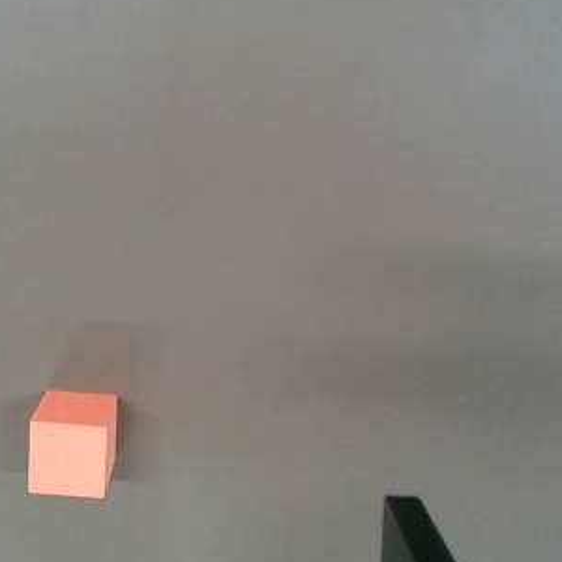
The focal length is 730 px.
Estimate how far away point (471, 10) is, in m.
0.543
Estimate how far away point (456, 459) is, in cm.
63.5
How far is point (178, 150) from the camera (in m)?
0.567
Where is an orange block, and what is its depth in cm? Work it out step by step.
Position in the image: (72, 429)
Edges: (69, 496), (75, 391)
Size in the image = sqrt((75 - 69)^2 + (496 - 391)^2) = 105 px
True size ≈ 8.3 cm
Depth = focal length * true size / size in the image = 730 * 8.3 / 105 = 57.7 cm
